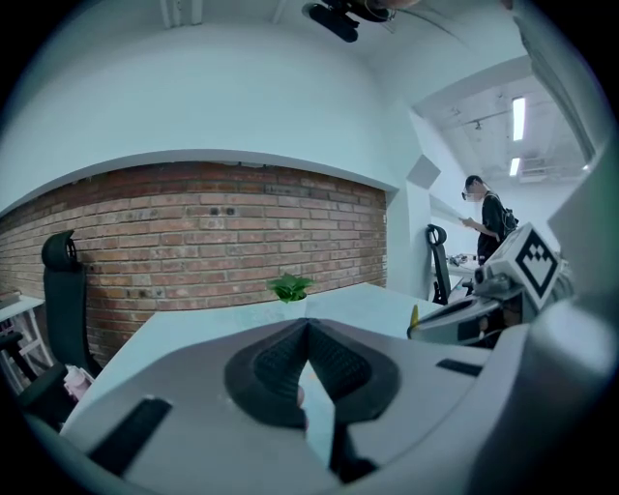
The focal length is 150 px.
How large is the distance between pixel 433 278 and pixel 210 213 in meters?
1.718

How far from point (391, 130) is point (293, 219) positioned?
1.056 m

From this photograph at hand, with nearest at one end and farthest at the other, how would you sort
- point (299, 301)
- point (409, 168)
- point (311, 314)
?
point (299, 301), point (311, 314), point (409, 168)

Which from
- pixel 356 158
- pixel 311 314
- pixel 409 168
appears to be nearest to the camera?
pixel 311 314

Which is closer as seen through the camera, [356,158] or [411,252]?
[356,158]

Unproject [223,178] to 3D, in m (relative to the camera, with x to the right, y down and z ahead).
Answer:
(-0.393, -0.319, 0.582)

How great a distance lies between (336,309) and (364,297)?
20.8 cm

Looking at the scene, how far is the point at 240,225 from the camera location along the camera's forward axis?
24.66 inches

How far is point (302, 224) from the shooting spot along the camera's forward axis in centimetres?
75.7

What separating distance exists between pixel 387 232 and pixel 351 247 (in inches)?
15.40

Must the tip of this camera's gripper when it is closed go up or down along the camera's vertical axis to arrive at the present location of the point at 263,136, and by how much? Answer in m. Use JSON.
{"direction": "up", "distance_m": 0.525}

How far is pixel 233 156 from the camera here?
51.7 centimetres

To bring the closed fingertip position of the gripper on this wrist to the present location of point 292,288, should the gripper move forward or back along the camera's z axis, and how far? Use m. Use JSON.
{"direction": "forward", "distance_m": 0.410}

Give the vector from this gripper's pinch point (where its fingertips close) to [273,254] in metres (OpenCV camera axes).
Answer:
(-0.182, -0.016, 0.586)

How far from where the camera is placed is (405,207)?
902 mm

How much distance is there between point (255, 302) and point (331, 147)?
2.850 feet

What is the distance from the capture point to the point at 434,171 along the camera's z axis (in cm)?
86.3

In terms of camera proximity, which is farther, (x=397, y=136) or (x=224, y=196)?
(x=397, y=136)

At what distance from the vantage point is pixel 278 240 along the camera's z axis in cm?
70.4

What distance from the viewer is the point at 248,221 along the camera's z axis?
0.641 m

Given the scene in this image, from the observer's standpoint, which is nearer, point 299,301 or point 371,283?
point 299,301

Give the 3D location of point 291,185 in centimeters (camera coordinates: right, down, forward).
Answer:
(-9.1, -32.5, 72.5)

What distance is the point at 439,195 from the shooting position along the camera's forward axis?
1.284 meters

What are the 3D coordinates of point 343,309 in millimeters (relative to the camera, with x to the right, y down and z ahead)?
(151, 272, 594)

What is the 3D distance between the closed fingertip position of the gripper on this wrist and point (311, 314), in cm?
50.3

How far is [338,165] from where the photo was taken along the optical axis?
2.255 feet

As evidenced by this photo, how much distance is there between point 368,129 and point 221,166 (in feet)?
3.122
